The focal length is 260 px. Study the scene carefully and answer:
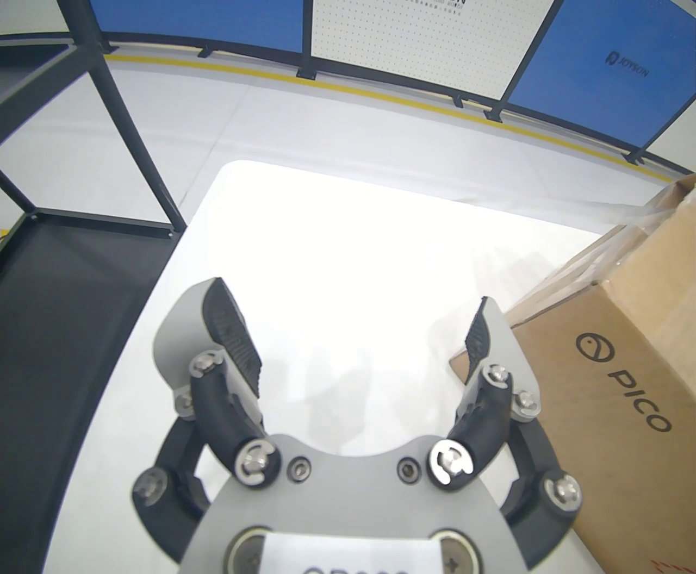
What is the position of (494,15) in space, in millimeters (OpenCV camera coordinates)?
(876, -1709, 1468)

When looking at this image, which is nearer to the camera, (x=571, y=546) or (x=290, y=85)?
(x=571, y=546)

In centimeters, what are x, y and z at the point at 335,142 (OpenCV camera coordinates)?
(-11.2, -84.9, 150.5)

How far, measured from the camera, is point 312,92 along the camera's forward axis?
172.7cm

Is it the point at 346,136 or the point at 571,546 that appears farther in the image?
the point at 346,136

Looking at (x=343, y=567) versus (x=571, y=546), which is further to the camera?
(x=571, y=546)

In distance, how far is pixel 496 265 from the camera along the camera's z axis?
0.34 m

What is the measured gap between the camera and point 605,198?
5.787ft

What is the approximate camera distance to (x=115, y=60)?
1564 mm

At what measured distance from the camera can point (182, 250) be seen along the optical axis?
0.917 feet

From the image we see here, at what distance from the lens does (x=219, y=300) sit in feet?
0.33

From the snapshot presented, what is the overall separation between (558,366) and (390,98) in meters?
2.22

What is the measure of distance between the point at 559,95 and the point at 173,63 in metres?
2.80

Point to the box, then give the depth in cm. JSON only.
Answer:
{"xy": [614, 370], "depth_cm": 12.8}

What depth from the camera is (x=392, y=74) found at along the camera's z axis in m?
1.84

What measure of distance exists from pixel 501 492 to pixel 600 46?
8.803 ft

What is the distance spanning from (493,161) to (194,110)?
6.178 feet

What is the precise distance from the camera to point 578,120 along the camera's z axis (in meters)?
1.96
